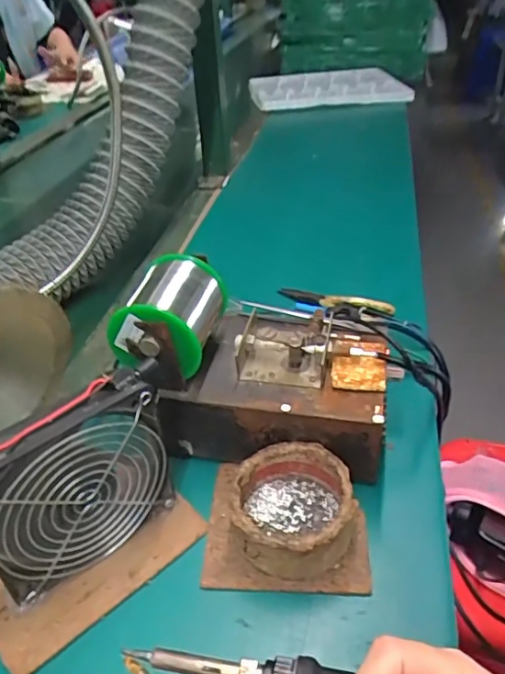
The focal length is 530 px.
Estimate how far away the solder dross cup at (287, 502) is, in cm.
36.4
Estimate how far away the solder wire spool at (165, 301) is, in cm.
40.6
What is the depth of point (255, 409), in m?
0.383
